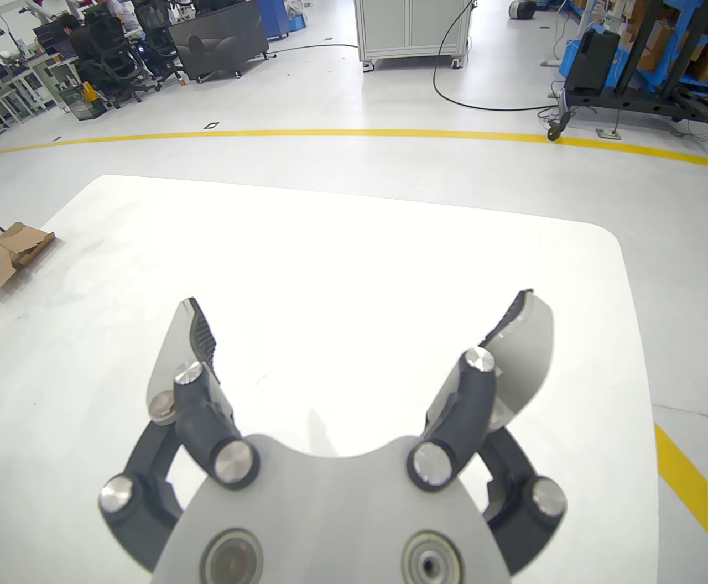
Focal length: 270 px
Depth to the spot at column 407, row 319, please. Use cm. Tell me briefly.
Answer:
The distance between the lens and the spot at column 407, row 319 is 28.4 centimeters.
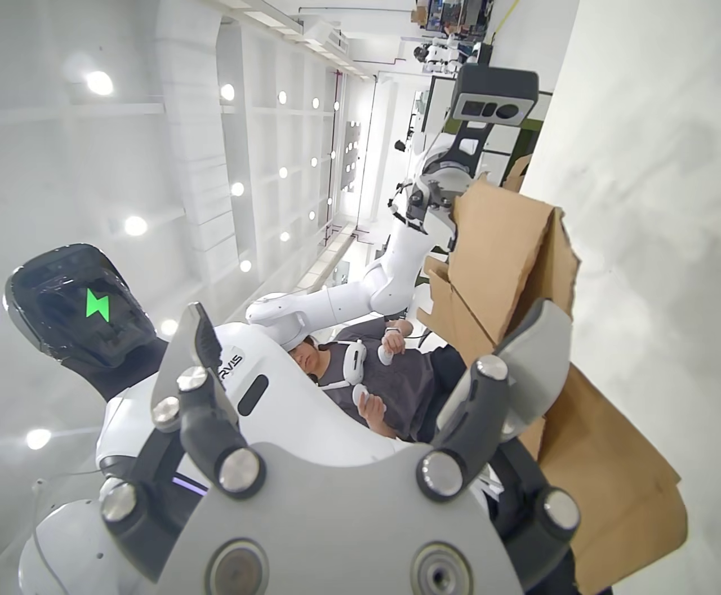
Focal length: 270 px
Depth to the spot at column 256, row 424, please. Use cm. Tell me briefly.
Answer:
The distance between the lens and the spot at column 256, row 424 is 38.1 centimeters.
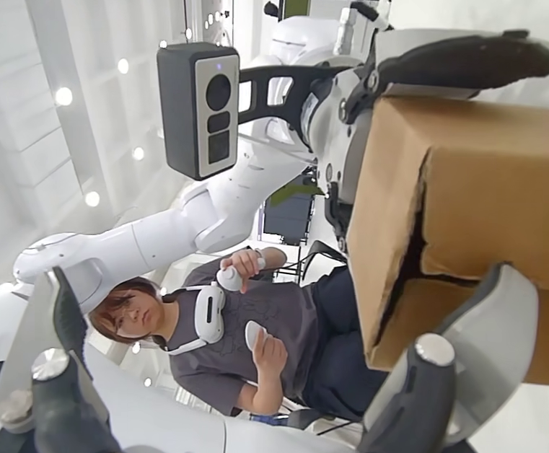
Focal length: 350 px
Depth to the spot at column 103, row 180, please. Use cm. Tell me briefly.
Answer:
The distance between the lens and the spot at column 103, row 180 is 560.2 centimeters.
